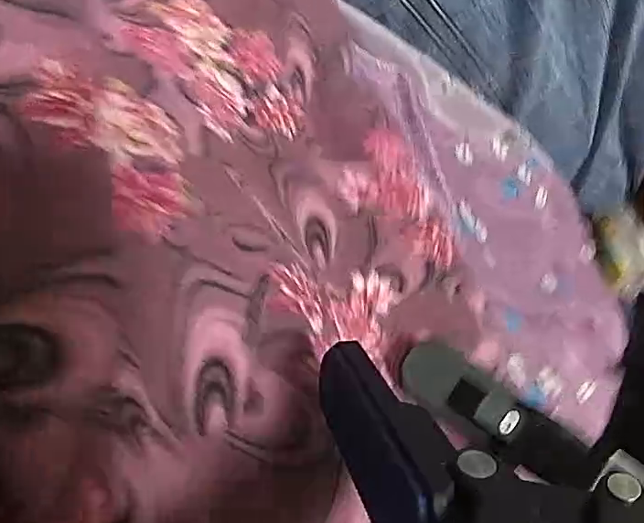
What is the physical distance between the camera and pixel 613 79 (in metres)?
0.55

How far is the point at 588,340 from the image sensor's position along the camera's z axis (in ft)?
1.89

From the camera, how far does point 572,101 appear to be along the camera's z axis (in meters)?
0.54

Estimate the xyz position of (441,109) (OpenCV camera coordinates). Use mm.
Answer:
(103, -119, 446)

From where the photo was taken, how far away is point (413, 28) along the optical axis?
388mm

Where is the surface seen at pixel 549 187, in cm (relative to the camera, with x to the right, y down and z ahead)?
(24.2, -6.7, 55.3)

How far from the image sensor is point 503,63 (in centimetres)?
45.4

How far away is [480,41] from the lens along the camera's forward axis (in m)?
0.42

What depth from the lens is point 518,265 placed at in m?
0.44

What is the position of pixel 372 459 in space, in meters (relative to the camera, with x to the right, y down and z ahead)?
(0.011, 0.036, 0.099)

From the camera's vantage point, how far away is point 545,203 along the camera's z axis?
1.762 ft

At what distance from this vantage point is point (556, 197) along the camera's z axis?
57.5 centimetres
